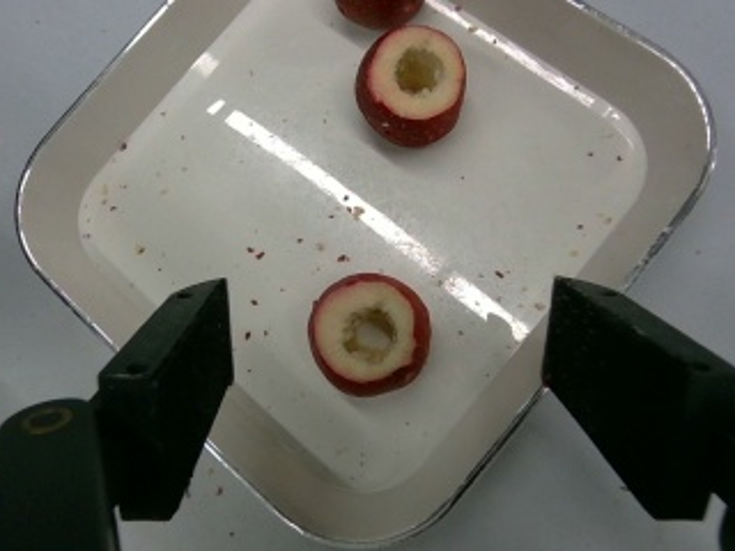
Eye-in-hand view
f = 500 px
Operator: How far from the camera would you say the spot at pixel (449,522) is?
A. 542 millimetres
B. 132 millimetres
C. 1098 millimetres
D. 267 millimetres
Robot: B. 132 millimetres
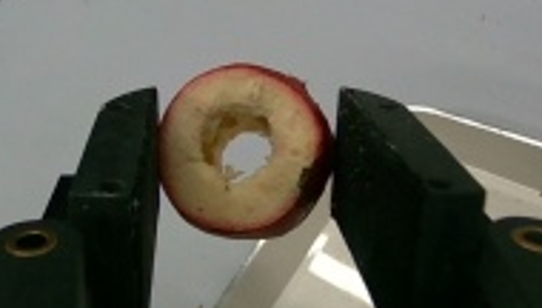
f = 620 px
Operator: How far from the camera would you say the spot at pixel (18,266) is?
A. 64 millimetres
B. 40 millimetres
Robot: A. 64 millimetres
